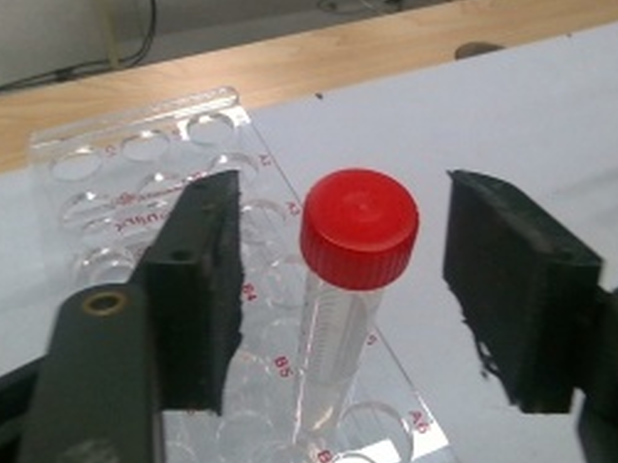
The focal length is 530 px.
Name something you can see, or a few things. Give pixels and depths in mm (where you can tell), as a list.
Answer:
- clear plastic rack (139,158)
- red cap (358,230): 92 mm

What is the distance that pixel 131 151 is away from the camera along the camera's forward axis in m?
0.181

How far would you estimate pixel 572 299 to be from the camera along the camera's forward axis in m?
0.074

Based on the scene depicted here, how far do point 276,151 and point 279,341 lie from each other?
16.4 centimetres

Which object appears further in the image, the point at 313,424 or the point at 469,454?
the point at 469,454

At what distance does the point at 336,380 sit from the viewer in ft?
0.413

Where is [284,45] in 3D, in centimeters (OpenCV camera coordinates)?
(-1.9, -13.9, 39.3)

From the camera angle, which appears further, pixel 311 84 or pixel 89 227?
pixel 311 84

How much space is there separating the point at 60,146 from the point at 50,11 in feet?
5.948

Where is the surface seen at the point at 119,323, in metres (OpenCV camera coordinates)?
(-0.024, 0.012, 0.067)

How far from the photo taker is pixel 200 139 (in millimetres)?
187

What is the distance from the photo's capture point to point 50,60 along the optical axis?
149.5 cm

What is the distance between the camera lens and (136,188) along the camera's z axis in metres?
0.171

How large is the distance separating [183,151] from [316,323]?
97mm

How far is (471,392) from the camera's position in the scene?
0.207 metres

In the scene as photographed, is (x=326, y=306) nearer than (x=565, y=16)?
Yes

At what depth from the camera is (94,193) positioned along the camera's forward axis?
0.169 meters

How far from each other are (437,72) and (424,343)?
19.5cm
